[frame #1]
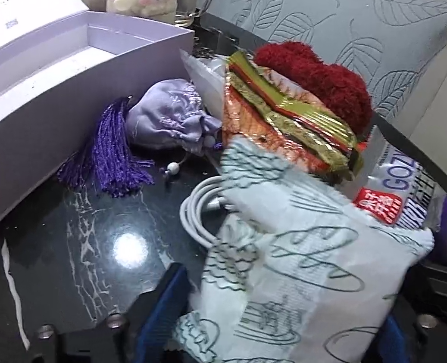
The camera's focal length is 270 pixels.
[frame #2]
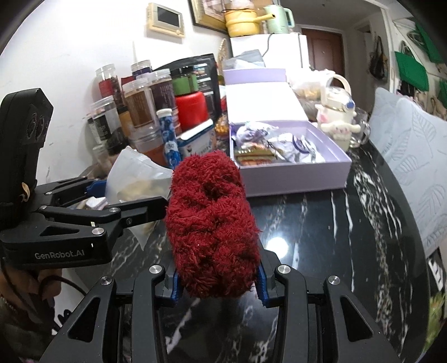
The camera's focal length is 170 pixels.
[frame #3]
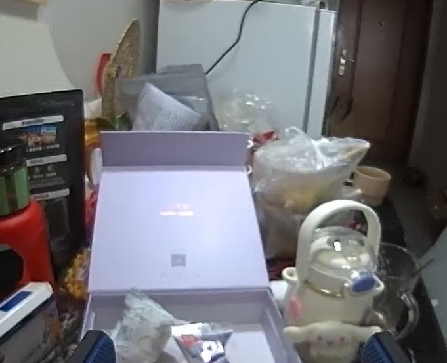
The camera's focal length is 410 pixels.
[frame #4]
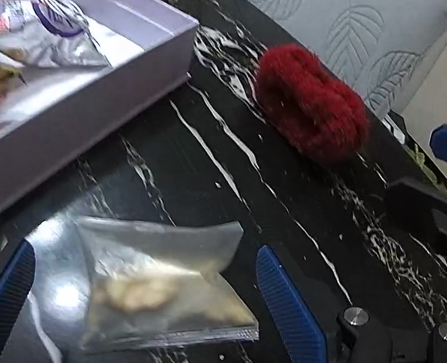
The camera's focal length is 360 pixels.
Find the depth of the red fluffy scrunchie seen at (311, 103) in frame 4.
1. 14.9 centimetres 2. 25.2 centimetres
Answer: 2
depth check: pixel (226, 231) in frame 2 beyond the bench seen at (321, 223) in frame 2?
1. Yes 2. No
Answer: 2
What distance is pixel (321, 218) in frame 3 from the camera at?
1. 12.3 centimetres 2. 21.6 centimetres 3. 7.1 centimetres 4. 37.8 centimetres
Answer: 4
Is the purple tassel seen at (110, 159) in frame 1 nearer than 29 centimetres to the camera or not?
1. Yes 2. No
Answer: 1
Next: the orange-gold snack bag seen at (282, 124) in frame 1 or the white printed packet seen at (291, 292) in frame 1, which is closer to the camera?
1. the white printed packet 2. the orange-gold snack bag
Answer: 1
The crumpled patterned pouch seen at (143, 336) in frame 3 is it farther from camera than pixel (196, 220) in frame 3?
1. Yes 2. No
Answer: 2
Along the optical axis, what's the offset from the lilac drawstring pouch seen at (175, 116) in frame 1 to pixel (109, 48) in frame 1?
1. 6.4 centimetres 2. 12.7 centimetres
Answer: 2
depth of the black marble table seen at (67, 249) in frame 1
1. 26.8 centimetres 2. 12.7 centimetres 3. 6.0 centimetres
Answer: 2
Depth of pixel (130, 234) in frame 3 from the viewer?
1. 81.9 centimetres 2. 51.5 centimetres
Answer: 2
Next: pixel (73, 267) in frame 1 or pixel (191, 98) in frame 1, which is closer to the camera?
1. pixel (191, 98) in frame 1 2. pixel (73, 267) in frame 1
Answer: 2
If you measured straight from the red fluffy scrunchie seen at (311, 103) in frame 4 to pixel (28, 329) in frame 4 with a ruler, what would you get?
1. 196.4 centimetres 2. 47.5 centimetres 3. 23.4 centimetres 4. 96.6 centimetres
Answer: 3
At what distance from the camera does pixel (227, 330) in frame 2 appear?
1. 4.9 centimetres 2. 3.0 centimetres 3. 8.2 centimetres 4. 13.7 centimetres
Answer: 4
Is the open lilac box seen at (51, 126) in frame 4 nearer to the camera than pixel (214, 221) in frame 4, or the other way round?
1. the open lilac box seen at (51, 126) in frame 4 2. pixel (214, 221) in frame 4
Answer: 1
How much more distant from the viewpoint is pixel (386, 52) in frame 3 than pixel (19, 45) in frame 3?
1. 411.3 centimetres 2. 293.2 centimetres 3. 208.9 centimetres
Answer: 2
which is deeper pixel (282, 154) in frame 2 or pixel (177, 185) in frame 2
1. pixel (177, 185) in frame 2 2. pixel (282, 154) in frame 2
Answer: 2
